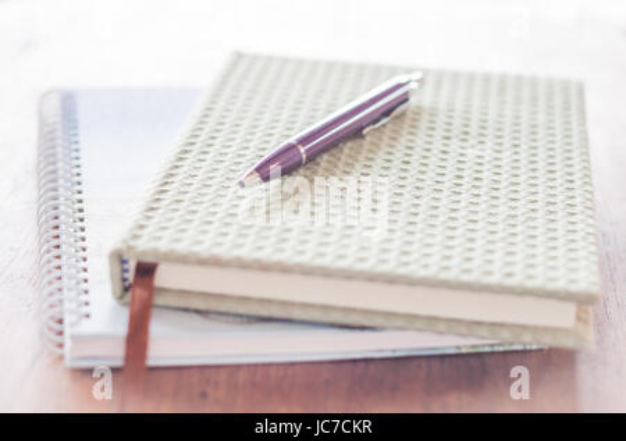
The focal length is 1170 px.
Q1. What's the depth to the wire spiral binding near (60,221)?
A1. It's about 42.1 centimetres away.

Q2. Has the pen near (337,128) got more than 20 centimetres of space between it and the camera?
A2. Yep.

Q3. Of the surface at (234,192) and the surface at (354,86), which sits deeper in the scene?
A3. Farther: the surface at (354,86)

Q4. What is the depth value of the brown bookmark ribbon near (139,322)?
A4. It's about 37.1 centimetres away.

